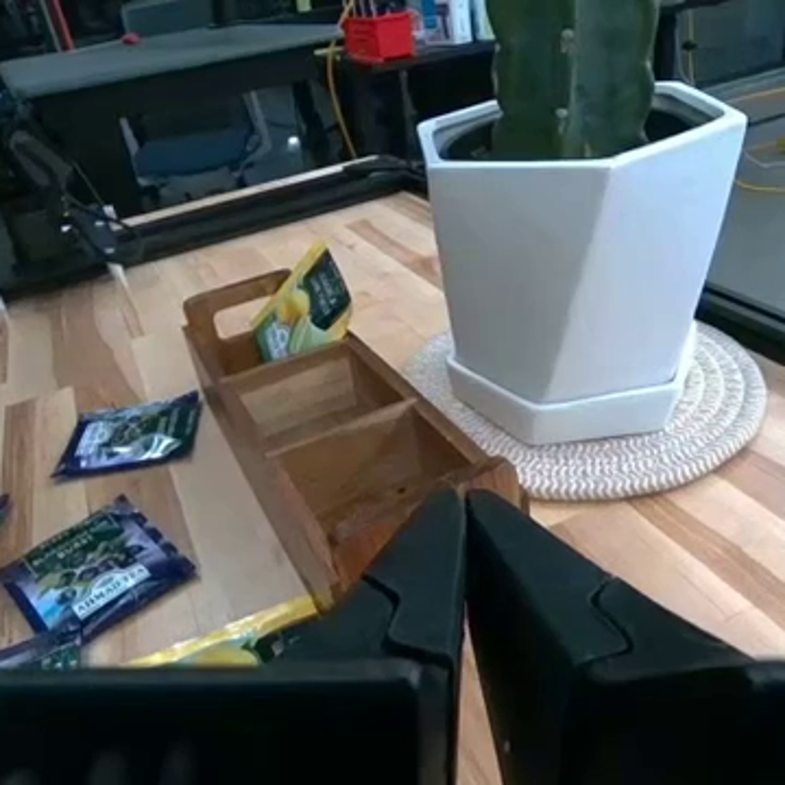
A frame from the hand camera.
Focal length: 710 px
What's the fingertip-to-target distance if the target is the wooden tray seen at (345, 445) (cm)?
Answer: 19.9 cm.
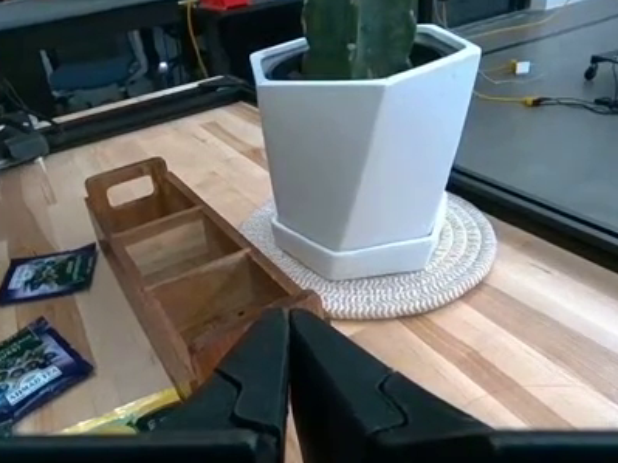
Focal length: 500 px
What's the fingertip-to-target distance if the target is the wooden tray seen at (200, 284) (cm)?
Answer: 20.1 cm.
